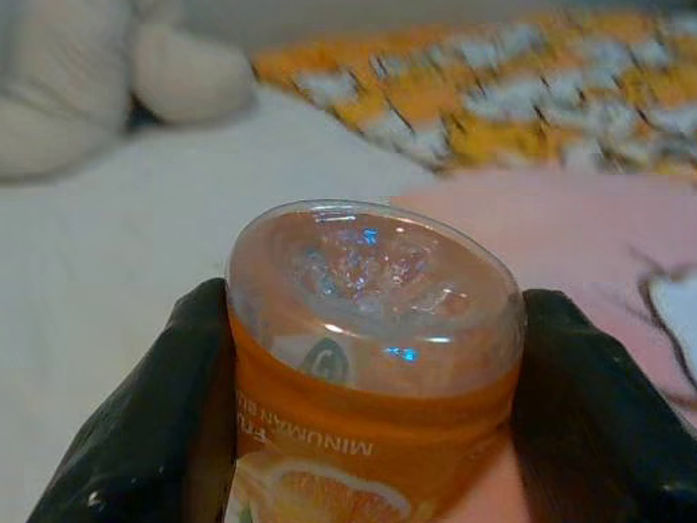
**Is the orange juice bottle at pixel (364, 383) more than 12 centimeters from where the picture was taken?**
No.

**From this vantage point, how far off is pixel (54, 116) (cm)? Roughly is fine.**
Approx. 80 centimeters.

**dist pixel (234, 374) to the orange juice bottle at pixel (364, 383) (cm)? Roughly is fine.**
Approx. 2 centimeters.

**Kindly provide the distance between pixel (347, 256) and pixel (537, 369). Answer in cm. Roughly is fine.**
Approx. 4 centimeters.

